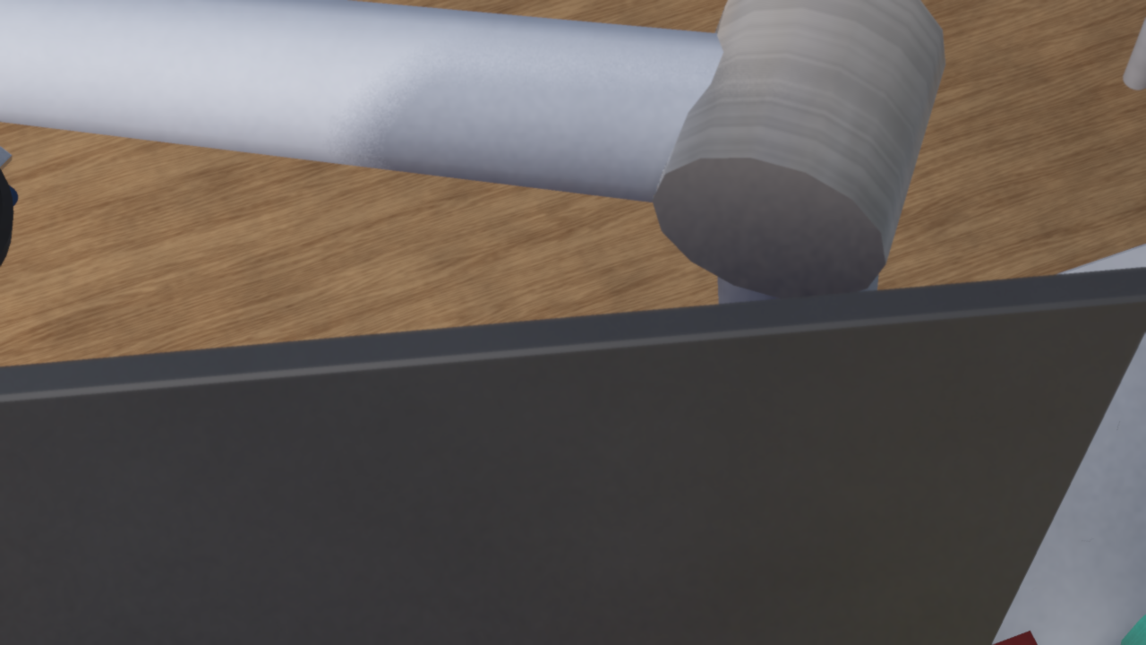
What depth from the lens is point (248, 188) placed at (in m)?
1.949

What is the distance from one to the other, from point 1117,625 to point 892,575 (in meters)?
0.422

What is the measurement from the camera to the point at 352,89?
563 millimetres

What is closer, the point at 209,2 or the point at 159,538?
the point at 159,538

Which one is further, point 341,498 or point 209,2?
point 209,2

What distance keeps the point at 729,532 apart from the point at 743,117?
0.372 feet

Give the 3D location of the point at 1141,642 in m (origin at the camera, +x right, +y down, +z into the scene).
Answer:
(0.214, 0.121, 0.720)

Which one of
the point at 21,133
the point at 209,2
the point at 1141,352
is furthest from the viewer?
the point at 21,133

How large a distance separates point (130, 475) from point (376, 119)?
183 millimetres

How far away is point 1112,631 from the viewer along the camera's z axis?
879 mm

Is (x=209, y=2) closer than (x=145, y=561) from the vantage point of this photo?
No

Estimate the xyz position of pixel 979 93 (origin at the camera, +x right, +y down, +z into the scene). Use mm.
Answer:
(424, -239, 1995)

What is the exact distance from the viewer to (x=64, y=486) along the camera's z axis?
0.411 m

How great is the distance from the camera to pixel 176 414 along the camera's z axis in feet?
1.272

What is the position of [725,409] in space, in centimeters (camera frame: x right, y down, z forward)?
(3.3, 1.9, 40.8)

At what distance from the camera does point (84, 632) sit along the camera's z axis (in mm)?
483

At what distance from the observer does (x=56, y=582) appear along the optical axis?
0.455 meters

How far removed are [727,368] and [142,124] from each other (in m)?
0.277

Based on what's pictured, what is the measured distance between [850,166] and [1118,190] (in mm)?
1511

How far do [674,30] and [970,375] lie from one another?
177mm

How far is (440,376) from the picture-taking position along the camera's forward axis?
1.260 feet

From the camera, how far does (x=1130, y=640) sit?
72.5 cm

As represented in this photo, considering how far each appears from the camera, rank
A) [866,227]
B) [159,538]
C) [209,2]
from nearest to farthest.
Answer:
[159,538], [866,227], [209,2]
